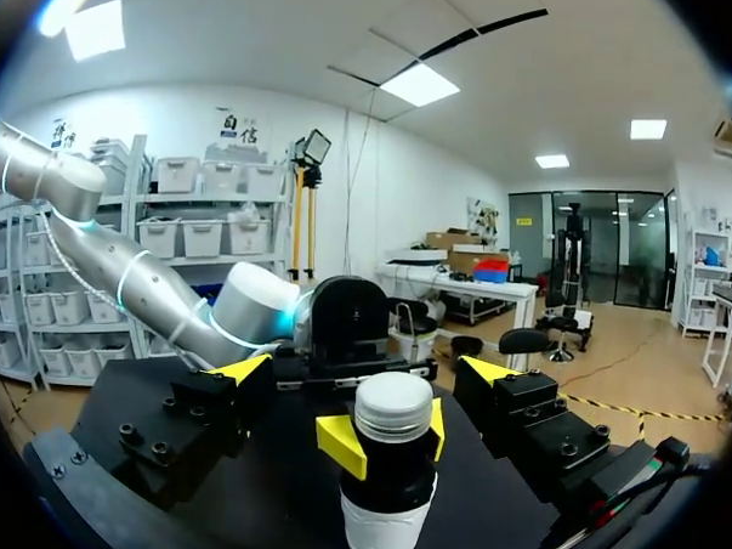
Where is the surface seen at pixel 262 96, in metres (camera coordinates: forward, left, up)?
(1.836, 0.973, 1.671)

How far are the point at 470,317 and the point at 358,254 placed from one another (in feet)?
5.030

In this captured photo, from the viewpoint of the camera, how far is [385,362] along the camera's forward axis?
20.5 cm

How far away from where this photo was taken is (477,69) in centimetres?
147.0

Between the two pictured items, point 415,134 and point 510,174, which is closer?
point 415,134

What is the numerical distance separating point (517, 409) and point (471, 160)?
173.03 inches

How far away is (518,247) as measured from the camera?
451.7 centimetres

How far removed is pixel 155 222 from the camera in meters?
1.117

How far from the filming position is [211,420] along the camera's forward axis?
0.062 metres

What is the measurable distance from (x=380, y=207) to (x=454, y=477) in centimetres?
265.7

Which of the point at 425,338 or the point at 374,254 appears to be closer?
the point at 425,338

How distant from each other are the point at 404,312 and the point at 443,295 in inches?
65.34

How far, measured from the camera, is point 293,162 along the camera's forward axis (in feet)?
5.268

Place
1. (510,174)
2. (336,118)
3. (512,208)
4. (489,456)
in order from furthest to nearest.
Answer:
(512,208)
(510,174)
(336,118)
(489,456)

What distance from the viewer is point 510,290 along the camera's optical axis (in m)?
1.490

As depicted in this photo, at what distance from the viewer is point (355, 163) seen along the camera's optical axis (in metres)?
2.463

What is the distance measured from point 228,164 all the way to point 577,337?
3.705 meters

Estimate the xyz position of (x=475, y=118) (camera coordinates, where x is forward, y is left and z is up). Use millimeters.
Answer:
(2319, -1233, 1772)

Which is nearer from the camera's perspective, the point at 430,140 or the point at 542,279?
the point at 430,140

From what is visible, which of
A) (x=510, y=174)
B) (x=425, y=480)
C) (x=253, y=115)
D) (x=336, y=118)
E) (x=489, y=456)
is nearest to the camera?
(x=425, y=480)

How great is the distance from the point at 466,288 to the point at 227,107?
8.285 ft

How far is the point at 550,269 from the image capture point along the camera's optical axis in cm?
400.8

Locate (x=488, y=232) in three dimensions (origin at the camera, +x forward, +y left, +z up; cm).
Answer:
(405.8, -213.1, 73.2)
